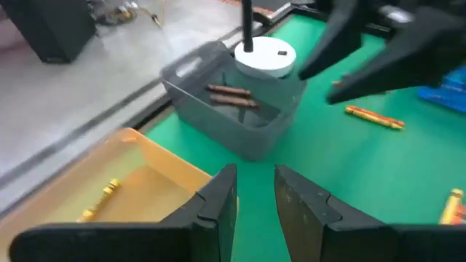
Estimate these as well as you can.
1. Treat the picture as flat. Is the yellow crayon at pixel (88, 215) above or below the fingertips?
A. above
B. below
B
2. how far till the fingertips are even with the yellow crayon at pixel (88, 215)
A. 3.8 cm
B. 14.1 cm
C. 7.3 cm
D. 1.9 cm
B
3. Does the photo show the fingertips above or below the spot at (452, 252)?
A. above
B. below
A
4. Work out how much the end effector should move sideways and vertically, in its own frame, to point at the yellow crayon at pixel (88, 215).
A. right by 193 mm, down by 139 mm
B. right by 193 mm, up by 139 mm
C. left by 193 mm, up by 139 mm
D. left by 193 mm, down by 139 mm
D
